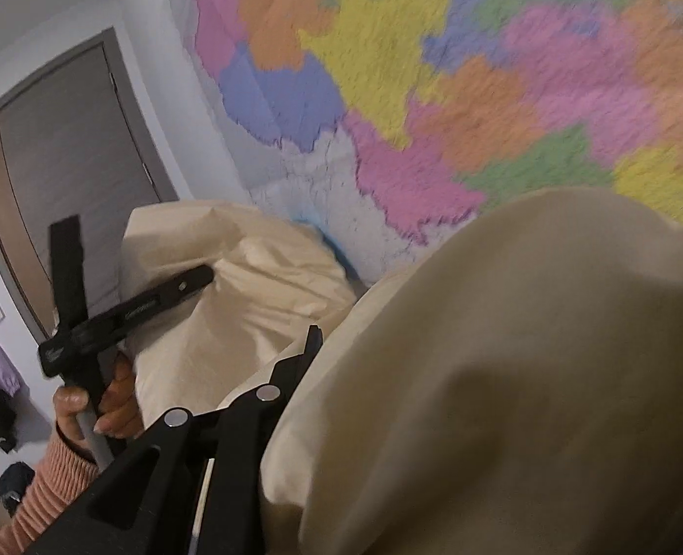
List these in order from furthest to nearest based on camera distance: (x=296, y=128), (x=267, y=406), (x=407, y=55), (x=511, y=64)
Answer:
(x=296, y=128), (x=407, y=55), (x=511, y=64), (x=267, y=406)

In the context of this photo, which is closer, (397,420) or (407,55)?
(397,420)

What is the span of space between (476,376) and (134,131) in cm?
134.1

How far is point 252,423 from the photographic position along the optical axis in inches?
2.82

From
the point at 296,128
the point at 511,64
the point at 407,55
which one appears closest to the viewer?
the point at 511,64

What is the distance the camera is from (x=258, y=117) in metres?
0.33

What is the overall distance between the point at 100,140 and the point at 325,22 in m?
1.21

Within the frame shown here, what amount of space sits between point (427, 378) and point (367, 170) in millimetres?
205

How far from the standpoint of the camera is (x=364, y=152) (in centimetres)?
23.8

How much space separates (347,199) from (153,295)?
0.20 m

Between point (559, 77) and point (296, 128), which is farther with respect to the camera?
point (296, 128)

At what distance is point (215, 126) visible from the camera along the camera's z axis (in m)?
0.46

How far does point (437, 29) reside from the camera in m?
0.12

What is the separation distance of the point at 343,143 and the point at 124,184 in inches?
44.34

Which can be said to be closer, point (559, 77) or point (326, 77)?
point (559, 77)

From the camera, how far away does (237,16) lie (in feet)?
0.74

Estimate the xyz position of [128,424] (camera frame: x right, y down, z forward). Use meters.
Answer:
(-0.186, 0.132, 0.194)

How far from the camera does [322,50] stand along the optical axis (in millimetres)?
192

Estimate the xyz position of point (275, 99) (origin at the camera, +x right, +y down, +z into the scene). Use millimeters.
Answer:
(-71, -191, 280)

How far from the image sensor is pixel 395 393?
85 millimetres

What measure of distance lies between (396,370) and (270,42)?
30.2 cm

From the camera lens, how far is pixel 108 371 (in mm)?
191

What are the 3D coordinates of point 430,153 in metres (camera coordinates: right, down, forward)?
(0.061, -0.084, 0.188)
